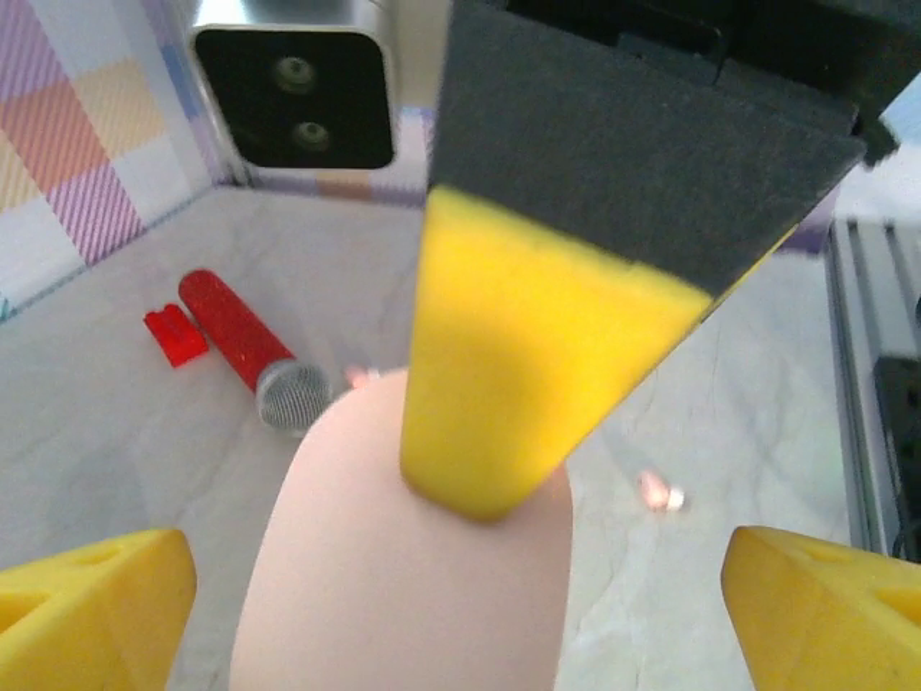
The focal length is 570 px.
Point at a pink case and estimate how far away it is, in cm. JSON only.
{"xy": [410, 576], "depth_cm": 6.8}
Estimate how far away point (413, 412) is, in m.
0.069
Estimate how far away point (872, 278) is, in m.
0.468
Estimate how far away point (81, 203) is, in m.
0.618
